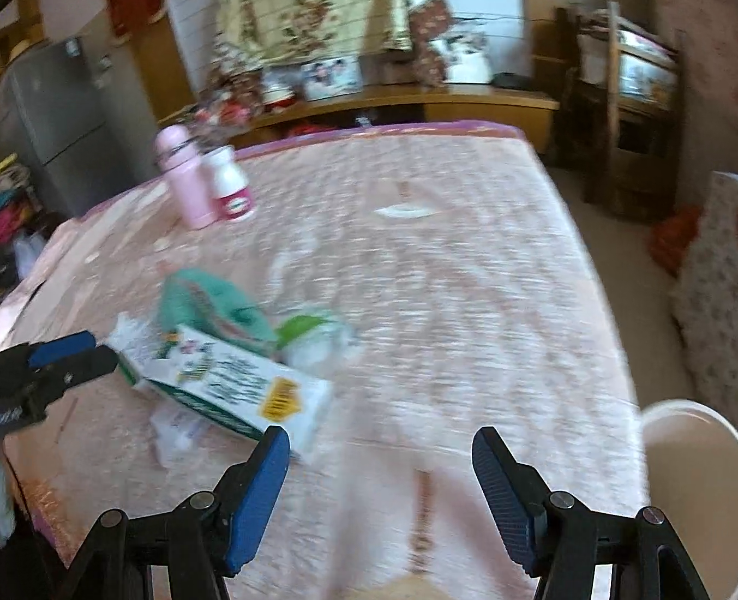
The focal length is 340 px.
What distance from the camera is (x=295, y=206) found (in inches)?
17.48

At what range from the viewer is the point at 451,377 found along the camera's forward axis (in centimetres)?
21.9

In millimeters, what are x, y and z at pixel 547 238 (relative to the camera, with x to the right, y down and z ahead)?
(186, -70, 316)

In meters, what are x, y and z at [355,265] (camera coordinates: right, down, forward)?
(-0.013, -0.033, 0.324)

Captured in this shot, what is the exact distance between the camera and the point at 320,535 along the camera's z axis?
155mm

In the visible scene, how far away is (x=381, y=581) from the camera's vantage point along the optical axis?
0.432 ft

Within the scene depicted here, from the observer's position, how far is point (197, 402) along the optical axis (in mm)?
178

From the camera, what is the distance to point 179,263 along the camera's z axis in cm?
40.1

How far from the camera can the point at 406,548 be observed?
0.144 meters

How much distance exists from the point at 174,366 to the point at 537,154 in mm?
1554

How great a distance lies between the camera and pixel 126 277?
0.420 metres

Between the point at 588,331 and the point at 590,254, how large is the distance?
0.937 meters

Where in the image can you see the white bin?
(700, 484)

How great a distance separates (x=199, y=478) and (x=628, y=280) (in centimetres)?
116.0

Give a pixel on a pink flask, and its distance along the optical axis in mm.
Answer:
(185,179), 406 mm

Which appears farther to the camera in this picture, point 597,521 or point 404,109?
point 404,109

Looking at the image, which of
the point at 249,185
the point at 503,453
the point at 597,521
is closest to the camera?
the point at 597,521

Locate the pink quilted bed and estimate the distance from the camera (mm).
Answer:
(455,288), 280 mm

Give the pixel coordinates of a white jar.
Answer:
(231, 184)

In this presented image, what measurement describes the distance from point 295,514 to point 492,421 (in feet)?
0.441

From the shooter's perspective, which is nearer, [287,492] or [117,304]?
[287,492]
